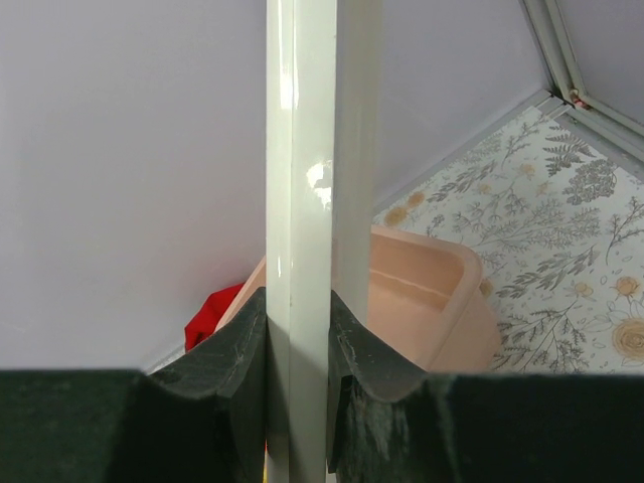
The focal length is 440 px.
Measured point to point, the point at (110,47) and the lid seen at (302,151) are 53.3 cm apart.
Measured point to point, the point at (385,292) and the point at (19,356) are 71.2 cm apart.
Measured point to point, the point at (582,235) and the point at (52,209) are 70.5 cm apart.
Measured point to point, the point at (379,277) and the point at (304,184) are 50.8 cm apart.
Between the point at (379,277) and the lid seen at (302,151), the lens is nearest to the lid seen at (302,151).
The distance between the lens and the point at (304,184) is 10.1 cm.
